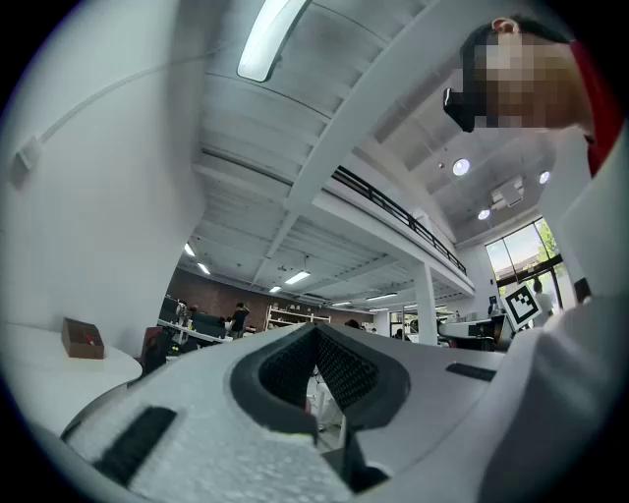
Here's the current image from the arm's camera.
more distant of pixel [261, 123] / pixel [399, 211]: Pixel [399, 211].
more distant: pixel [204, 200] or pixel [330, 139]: Pixel [204, 200].
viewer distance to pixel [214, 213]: 2.21 meters.
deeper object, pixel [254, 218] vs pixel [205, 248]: Pixel [205, 248].
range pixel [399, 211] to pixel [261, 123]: 3.29 meters.
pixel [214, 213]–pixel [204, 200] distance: 0.38 meters.
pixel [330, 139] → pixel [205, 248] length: 4.17 meters.
